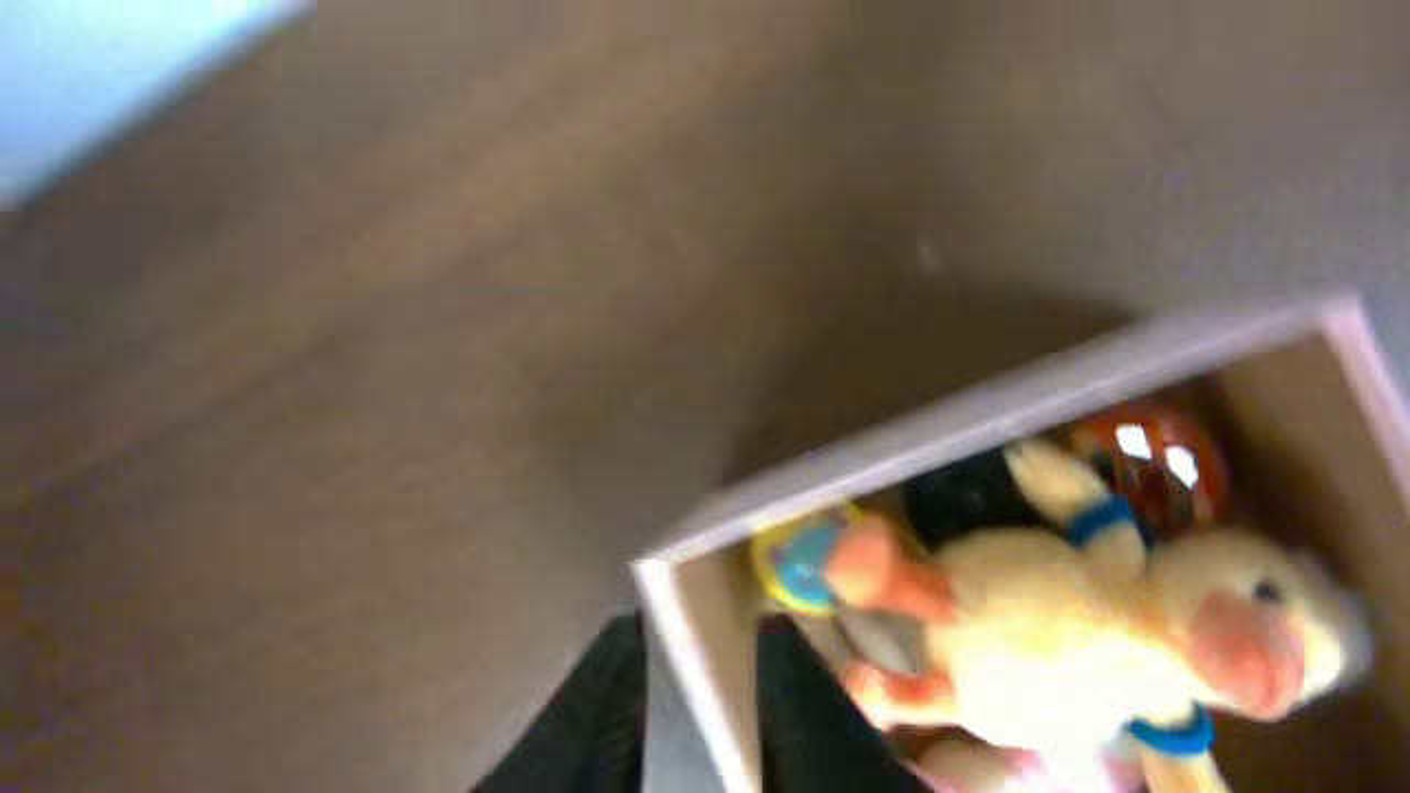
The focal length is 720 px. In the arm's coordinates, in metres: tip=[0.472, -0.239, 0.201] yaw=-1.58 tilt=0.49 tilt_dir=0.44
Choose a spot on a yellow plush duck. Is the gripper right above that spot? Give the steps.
Yellow plush duck: at (1098, 635)
Spot straight below the gripper: (796, 507)
Error right in the picture ~ 0.083 m
Error up in the picture ~ -0.033 m
Picture right, in the arm's axes = (cos(yaw), sin(yaw)) = (cos(-1.58), sin(-1.58)) = (-0.009, -1.000)
Picture up, in the arm's axes = (-sin(yaw), cos(yaw)) = (1.000, -0.009)
Move = error right * picture right + error up * picture up = 0.083 * (-0.009, -1.000) + (-0.033) * (1.000, -0.009) = (-0.034, -0.083) m
New position = tip + move = (0.472, -0.239) + (-0.034, -0.083) = (0.438, -0.322) m
Length of the move = sqrt((-0.034)**2 + (-0.083)**2) = 0.090 m
Lined up (within 0.02 m)? 0.090 >= 0.02, so no
